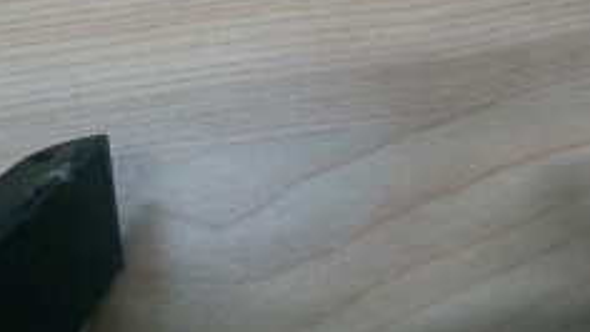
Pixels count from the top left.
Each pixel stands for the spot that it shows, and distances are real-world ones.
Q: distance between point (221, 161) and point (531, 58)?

My estimate is 6.8 cm.

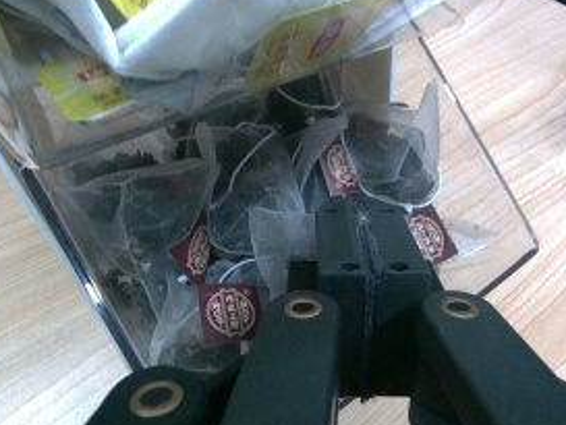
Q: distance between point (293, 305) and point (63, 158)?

My estimate is 5.7 cm.

